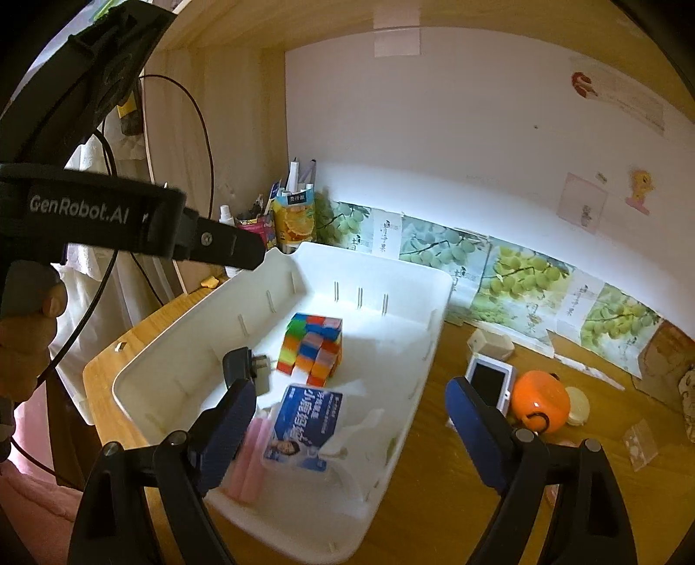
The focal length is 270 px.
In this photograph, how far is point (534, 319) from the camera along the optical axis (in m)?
0.367

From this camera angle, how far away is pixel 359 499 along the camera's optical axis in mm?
184

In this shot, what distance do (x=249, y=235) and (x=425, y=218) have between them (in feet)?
1.211

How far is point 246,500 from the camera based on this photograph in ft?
0.546

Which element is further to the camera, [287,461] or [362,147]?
[362,147]

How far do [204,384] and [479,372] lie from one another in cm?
31.0

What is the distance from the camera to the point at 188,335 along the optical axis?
9.89 inches

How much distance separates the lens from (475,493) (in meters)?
0.181

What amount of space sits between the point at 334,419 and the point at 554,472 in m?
0.186

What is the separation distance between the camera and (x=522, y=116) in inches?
9.45

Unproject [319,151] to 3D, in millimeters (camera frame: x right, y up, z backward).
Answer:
(-63, 303, -459)

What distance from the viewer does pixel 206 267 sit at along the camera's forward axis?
44.2 centimetres

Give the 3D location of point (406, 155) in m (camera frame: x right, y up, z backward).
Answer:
(0.088, 0.244, -0.378)

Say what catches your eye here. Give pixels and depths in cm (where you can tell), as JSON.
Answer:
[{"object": "white plastic bin", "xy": [438, 304]}, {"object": "black charger", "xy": [245, 367], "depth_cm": 27.1}, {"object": "colourful puzzle cube", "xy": [312, 349], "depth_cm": 25.5}, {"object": "orange round toy", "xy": [540, 402], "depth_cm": 20.1}]

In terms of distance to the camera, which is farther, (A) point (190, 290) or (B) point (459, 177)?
(A) point (190, 290)

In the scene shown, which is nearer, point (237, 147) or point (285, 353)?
point (285, 353)

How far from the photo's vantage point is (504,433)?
7.1 cm

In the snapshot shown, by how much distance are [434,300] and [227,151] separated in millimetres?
422
